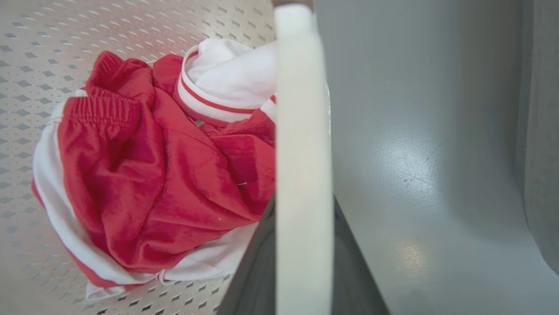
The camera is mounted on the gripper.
Tell me the distance from the viewpoint to the point at (x=108, y=173). I need it in meters. Use a full sentence. Answer: The distance from the camera to the point at (x=108, y=173) is 0.165 m.
Relative to the point at (x=217, y=229), how far back does the point at (x=38, y=75) sit? I need it in meters. Use a full sentence. Answer: From the camera, the point at (x=38, y=75) is more distant than the point at (x=217, y=229) by 0.042 m.
Compute the depth of the point at (x=126, y=274) in camera coordinates. I need it in meters. Use a full sentence. Answer: The picture puts the point at (x=126, y=274) at a depth of 0.179 m.
What is the distance between the camera and the point at (x=134, y=139)? I need it in meters. Use a full sentence. Answer: The distance from the camera to the point at (x=134, y=139) is 0.173 m.
What's the distance from my viewpoint to the point at (x=85, y=113)? I need it in meters. Use a full sentence. Answer: The camera is separated from the point at (x=85, y=113) by 0.160 m.
